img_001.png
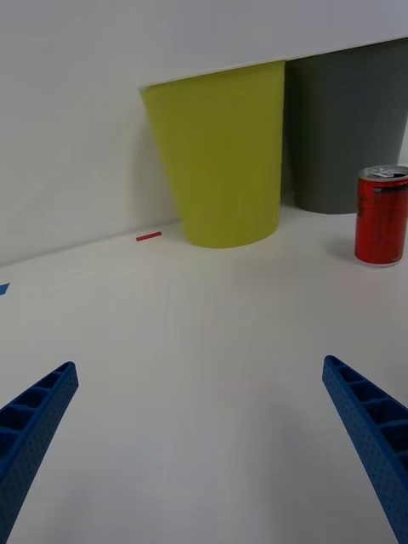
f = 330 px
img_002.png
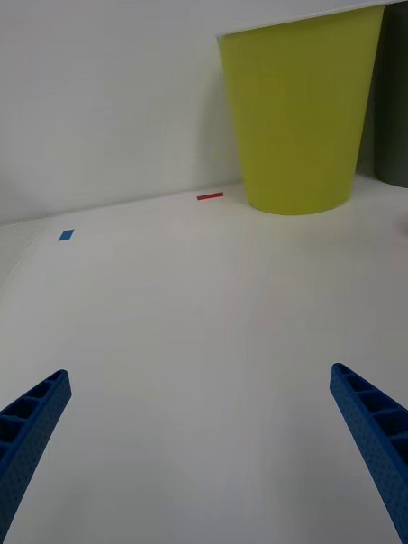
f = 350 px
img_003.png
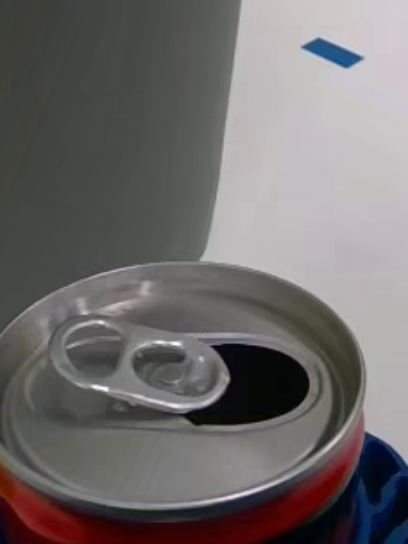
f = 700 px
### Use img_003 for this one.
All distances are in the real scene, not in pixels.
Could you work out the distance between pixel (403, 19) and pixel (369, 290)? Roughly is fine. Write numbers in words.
two hundred fifty-eight millimetres

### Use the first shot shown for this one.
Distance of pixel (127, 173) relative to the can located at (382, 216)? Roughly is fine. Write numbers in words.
four hundred three millimetres

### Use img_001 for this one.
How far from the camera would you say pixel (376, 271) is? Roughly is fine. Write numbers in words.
three hundred seventy-seven millimetres

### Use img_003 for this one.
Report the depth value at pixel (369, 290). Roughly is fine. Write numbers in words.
three hundred seven millimetres

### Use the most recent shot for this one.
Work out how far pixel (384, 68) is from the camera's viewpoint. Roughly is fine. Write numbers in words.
four hundred thirty-two millimetres

